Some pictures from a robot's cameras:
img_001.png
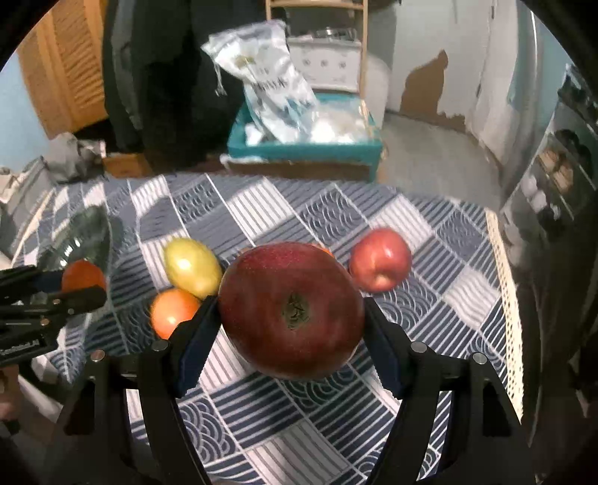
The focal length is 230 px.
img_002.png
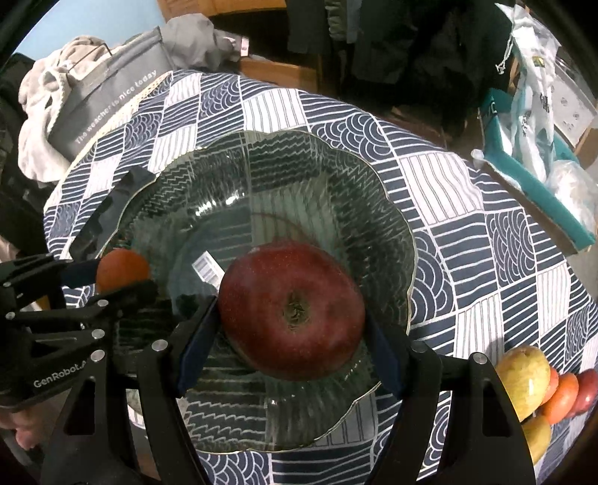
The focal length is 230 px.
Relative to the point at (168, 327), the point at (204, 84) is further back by 11.8 centimetres.
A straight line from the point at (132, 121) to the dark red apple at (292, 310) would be 41.8 centimetres long.
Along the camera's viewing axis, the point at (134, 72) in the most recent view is 29.6 centimetres out.
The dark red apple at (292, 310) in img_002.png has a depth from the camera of 8.3 centimetres.
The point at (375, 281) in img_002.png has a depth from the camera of 15.1 centimetres.
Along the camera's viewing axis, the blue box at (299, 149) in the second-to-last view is 45.5 centimetres out.
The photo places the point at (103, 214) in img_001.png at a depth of 34.7 centimetres.
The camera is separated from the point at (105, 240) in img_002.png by 20.6 centimetres.
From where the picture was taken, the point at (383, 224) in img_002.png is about 14.7 centimetres away.
